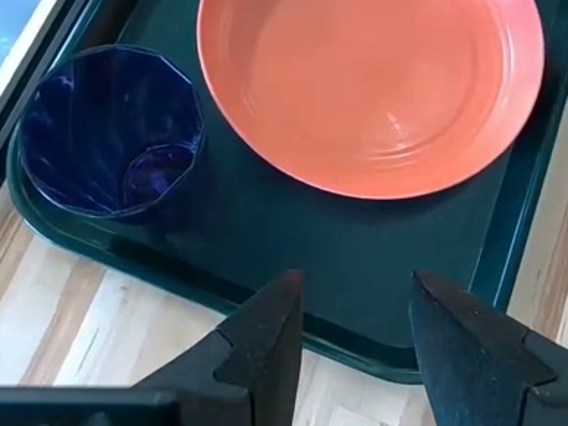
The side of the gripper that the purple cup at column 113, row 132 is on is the left.
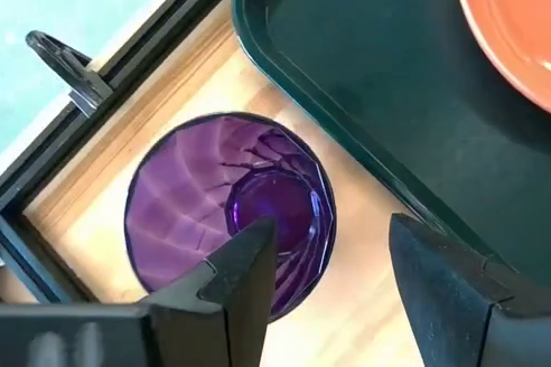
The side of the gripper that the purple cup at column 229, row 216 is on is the left.
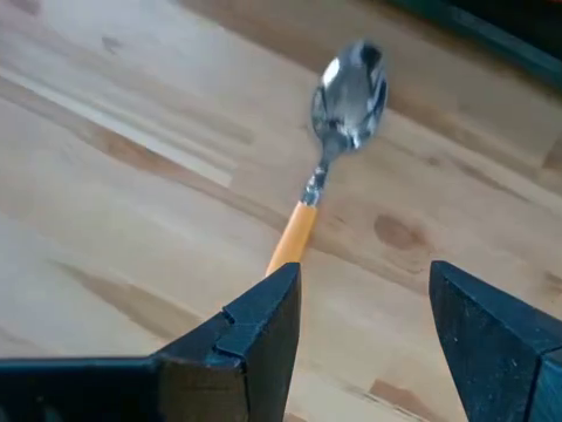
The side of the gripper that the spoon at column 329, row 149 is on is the left.
